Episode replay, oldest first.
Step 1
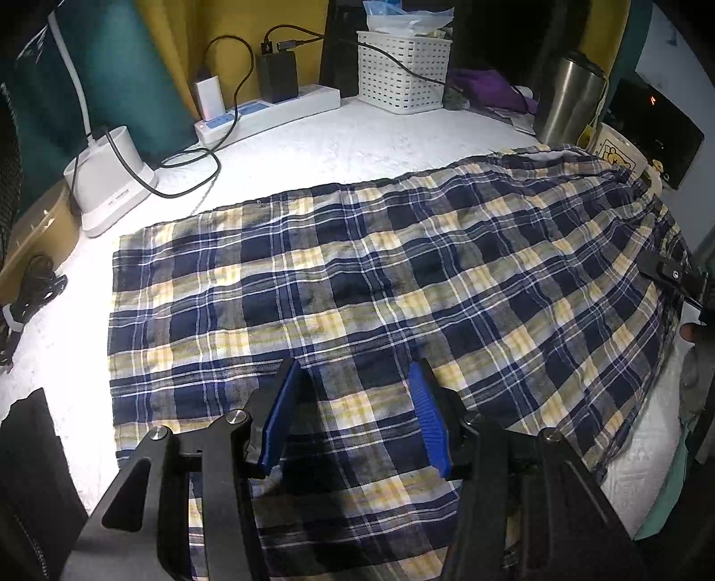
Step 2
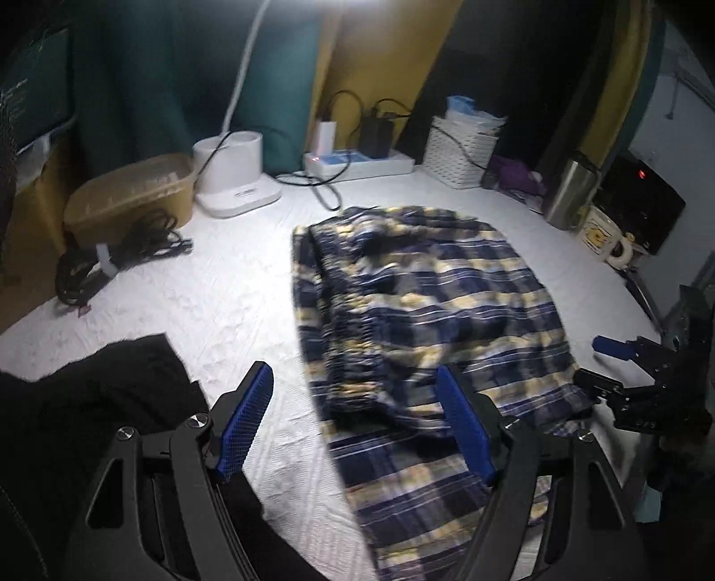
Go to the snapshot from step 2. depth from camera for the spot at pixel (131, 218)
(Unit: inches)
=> 7.3
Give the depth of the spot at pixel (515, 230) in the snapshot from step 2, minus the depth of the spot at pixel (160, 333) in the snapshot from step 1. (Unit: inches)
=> 10.2
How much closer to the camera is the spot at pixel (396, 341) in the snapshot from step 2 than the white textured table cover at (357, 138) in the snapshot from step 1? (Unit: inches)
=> 3.7
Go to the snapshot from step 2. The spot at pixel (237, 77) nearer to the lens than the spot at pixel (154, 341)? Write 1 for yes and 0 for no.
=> 0
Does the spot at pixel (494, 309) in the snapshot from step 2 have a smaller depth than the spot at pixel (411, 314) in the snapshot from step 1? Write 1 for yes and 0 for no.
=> 0
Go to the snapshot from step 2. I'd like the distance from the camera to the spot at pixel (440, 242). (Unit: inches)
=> 9.3
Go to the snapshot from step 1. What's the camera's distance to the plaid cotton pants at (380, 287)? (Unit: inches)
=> 5.6
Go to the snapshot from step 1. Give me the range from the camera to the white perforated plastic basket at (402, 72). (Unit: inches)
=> 9.5
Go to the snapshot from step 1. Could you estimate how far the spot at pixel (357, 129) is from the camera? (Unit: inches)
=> 10.4
